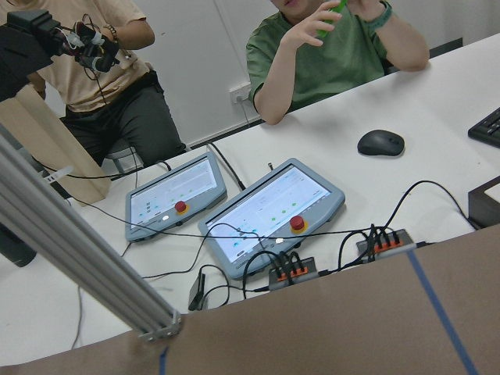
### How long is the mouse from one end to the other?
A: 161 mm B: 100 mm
B

